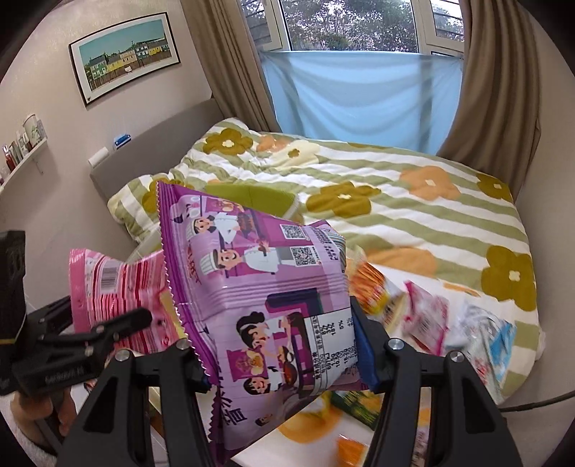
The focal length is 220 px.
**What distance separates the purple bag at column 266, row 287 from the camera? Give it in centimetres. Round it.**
8 cm or so.

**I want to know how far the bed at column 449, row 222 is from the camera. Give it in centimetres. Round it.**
63 cm or so.

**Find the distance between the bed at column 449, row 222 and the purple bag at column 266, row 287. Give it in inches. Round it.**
~32 in

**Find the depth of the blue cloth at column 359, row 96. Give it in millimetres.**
It's about 1121 mm away.

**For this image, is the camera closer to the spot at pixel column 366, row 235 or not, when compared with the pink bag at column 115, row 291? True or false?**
false

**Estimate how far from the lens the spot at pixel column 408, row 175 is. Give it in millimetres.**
It's roughly 844 mm from the lens.

